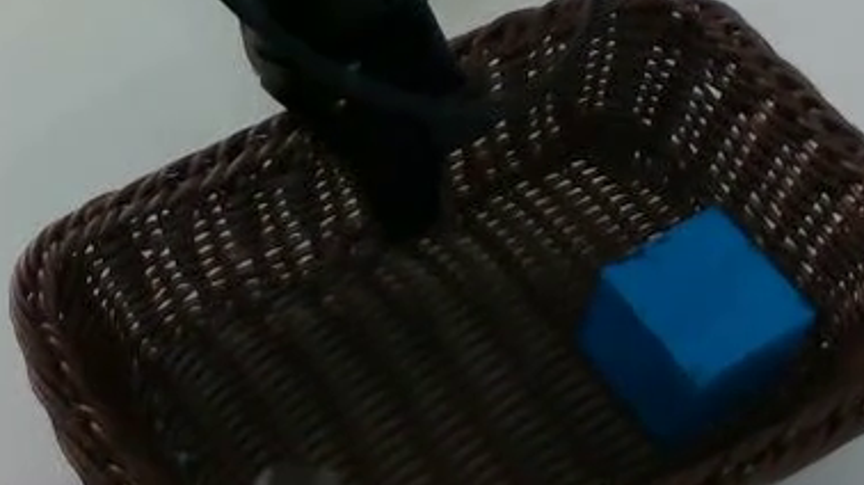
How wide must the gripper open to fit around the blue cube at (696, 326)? about 0.072m
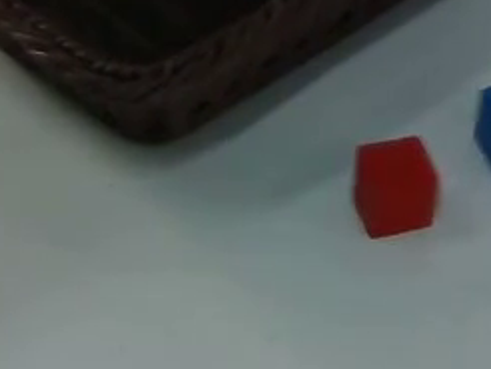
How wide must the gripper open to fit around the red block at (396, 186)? about 0.036m
